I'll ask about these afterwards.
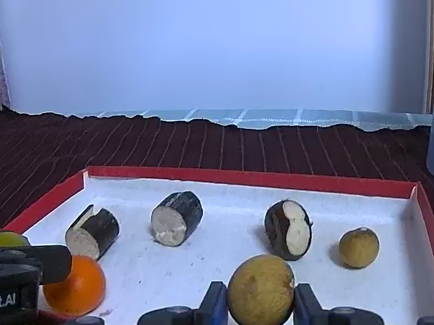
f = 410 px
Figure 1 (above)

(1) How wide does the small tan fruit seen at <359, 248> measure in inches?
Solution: 1.2 inches
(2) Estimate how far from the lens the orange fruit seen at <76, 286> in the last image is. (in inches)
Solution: 9.1 inches
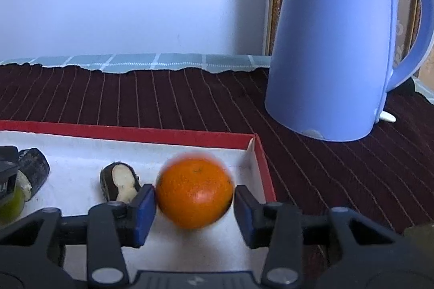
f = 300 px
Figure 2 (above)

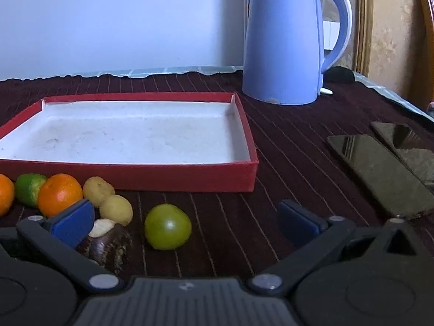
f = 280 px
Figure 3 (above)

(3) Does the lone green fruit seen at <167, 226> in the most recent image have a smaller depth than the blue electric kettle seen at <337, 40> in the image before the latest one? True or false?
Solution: True
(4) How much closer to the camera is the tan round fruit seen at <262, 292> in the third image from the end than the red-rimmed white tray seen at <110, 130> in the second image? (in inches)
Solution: 5.0 inches
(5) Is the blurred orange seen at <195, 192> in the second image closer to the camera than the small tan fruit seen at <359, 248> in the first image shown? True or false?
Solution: True
